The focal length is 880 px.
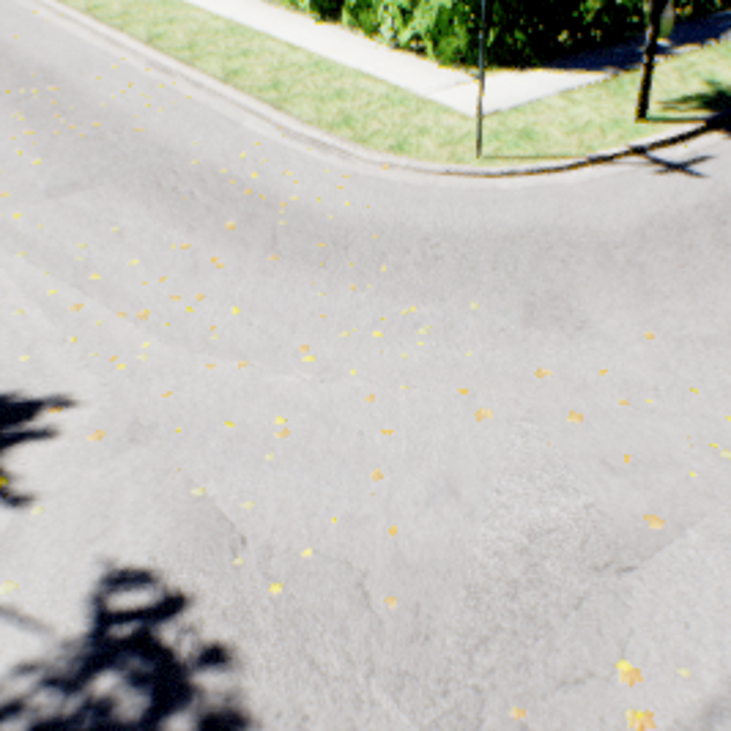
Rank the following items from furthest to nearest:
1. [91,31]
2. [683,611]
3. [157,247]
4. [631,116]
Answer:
[91,31] > [631,116] > [157,247] > [683,611]

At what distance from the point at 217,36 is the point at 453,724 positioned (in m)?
13.7

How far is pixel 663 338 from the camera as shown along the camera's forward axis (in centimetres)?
774

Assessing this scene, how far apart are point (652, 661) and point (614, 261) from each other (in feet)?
15.9

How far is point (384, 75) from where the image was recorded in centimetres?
1370

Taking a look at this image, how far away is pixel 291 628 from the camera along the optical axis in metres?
5.34

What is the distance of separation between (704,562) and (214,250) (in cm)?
589

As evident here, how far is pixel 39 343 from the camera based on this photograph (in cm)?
802

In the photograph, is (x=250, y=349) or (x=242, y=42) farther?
(x=242, y=42)

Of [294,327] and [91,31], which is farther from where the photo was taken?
[91,31]

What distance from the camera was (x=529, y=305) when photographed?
826 cm

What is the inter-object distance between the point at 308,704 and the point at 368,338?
371 cm

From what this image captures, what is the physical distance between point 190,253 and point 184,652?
16.6 feet

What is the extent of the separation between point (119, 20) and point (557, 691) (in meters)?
15.5

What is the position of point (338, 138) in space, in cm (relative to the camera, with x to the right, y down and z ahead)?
(-34, -296, 1162)

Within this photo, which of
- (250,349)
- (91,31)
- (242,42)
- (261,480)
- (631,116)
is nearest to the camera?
(261,480)

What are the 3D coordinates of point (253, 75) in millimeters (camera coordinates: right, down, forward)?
(-1723, -4485, 13853)

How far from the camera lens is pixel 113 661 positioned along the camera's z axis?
5.20 meters

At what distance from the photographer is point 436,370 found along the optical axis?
746 cm

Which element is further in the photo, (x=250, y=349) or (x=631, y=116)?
(x=631, y=116)

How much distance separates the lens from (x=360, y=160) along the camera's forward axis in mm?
11222

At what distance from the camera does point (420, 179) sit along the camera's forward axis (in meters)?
10.7

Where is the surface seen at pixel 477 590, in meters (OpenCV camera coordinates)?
(0.72, 1.44, 5.52)
